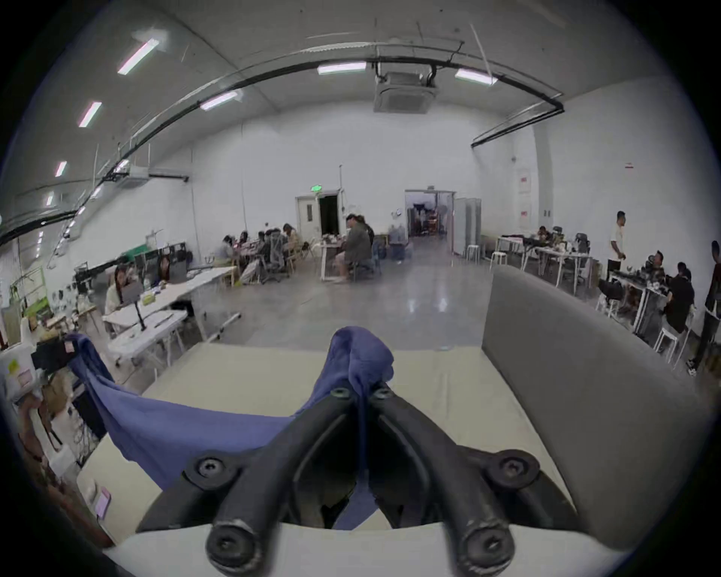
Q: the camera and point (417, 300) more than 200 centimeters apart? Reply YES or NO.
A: YES
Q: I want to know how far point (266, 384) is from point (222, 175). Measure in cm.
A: 809.0
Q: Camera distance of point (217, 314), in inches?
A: 115.6
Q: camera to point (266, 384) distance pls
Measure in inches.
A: 37.7
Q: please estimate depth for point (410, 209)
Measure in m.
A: 6.795
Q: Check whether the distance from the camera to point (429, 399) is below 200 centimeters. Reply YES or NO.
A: YES
